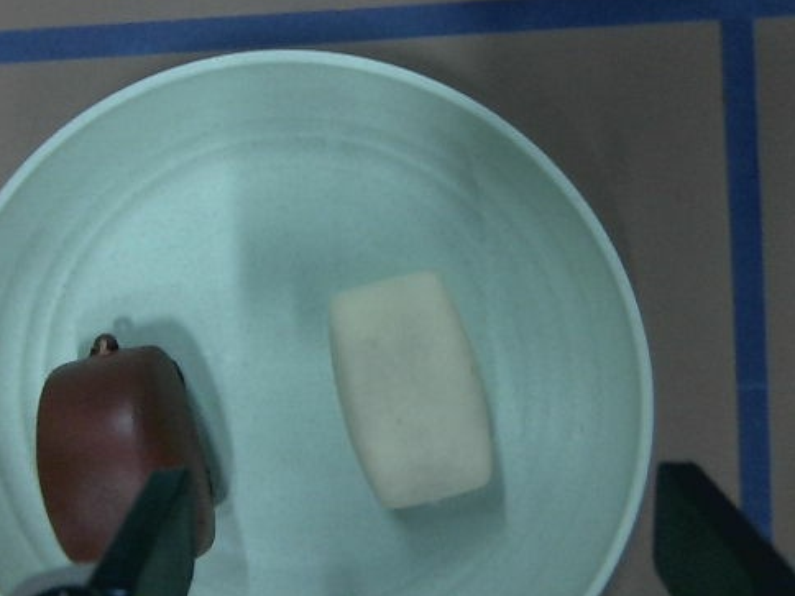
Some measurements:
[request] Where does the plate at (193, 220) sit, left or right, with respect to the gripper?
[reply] left
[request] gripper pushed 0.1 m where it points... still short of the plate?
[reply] no
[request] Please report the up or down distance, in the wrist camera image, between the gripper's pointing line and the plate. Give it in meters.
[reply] up by 0.047 m
